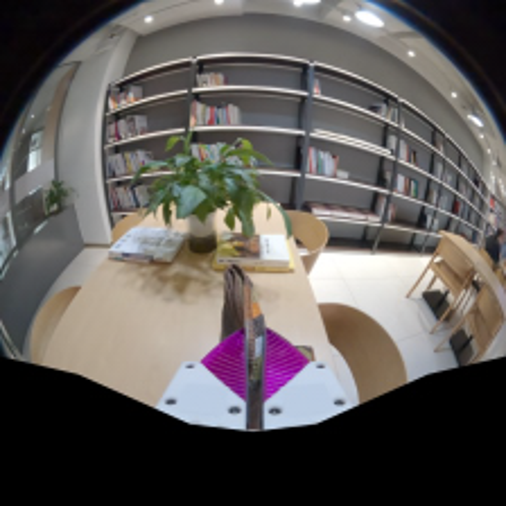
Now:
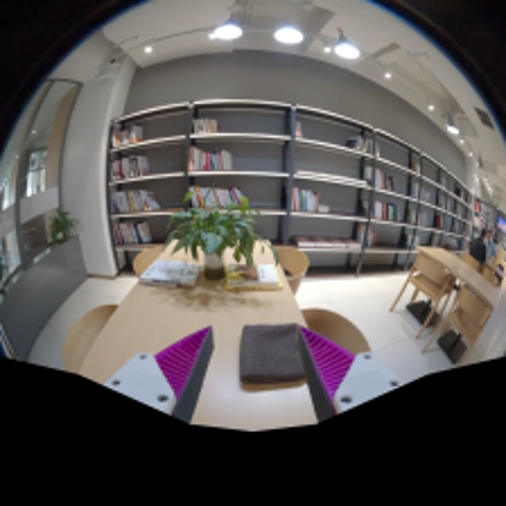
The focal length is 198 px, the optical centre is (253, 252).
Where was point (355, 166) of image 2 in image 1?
[378, 133]
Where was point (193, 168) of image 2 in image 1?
[195, 123]
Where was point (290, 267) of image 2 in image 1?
[303, 238]
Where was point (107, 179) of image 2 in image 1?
[102, 142]
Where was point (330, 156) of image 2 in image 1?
[352, 119]
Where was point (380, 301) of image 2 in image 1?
[397, 284]
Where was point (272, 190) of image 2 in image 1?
[285, 150]
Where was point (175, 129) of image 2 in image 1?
[176, 86]
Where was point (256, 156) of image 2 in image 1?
[268, 112]
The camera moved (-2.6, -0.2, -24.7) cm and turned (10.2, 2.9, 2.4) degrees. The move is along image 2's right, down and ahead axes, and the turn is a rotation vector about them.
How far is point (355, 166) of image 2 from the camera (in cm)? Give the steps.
Same point in image 1: (378, 133)
Lens distortion: too large to triangulate
Estimated depth ≈ 215.3 cm
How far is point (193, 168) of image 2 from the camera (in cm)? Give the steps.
Same point in image 1: (195, 123)
Lens distortion: too large to triangulate
Estimated depth ≈ 190.9 cm
